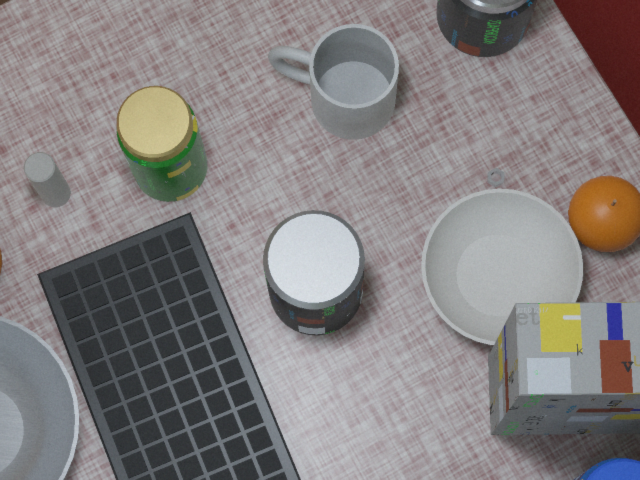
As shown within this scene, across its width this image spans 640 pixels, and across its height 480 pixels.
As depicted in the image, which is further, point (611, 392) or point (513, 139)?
point (513, 139)

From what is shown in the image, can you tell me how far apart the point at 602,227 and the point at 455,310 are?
0.13 m

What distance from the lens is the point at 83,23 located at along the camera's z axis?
1323mm

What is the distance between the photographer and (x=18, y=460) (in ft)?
4.04

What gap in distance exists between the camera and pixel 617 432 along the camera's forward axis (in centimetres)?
122.7

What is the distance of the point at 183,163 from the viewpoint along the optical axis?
3.938 ft

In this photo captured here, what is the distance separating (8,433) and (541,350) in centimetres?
43.8

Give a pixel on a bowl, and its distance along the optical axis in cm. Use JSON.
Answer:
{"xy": [498, 260], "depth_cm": 126.6}

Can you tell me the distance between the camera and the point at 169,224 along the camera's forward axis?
126.6cm

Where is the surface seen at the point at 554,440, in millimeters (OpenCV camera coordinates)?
(181, 154, 1235)

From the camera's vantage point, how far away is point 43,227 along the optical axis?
1.28 metres

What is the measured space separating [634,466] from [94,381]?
41.3 cm

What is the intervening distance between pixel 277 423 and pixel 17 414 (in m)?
0.20

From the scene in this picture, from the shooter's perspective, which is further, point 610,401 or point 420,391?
point 420,391

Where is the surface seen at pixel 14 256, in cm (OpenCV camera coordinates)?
(-24.3, 1.3, 127.6)

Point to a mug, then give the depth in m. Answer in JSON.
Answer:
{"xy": [346, 78], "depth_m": 1.304}

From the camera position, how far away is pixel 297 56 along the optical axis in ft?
4.07

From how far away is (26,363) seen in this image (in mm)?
1236
